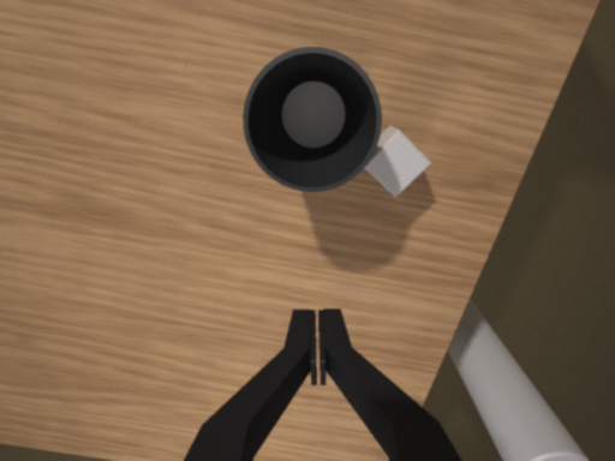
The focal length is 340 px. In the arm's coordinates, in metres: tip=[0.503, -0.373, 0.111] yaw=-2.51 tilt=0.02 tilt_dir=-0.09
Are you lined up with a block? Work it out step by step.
Block: pixel (396, 161)
Going straight down, the gripper lands at: (317, 187)
Offset right in the image ≈ 0.061 m
Offset up in the image ≈ 0.029 m
Image right, in the arm's axes = (cos(yaw), sin(yaw)) = (cos(-2.51), sin(-2.51)) = (-0.807, -0.590)
Image up, in the arm's axes = (-sin(yaw), cos(yaw)) = (0.590, -0.807)
Move = offset right × image right + offset up × image up = 0.061 × (-0.807, -0.590) + 0.029 × (0.590, -0.807) = (-0.032, -0.059) m
Goal = tip + move = (0.503, -0.373) + (-0.032, -0.059) = (0.471, -0.432) m
Length of the move = √((-0.032)² + (-0.059)²) = 0.067 m
Lined up (within 0.02 m)? 0.067 ≥ 0.02, so no
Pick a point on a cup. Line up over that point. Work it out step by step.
Cup: pixel (312, 119)
Going straight down, the gripper lands at: (317, 187)
Offset right in the image ≈ -0.003 m
Offset up in the image ≈ 0.059 m
Image right, in the arm's axes = (cos(yaw), sin(yaw)) = (cos(-2.51), sin(-2.51)) = (-0.807, -0.590)
Image up, in the arm's axes = (-sin(yaw), cos(yaw)) = (0.590, -0.807)
Move = offset right × image right + offset up × image up = -0.003 × (-0.807, -0.590) + 0.059 × (0.590, -0.807) = (0.037, -0.046) m
Goal = tip + move = (0.503, -0.373) + (0.037, -0.046) = (0.540, -0.419) m
Length of the move = √(0.037² + (-0.046)²) = 0.059 m
Already lined up (within 0.02 m)? 0.059 ≥ 0.02, so no
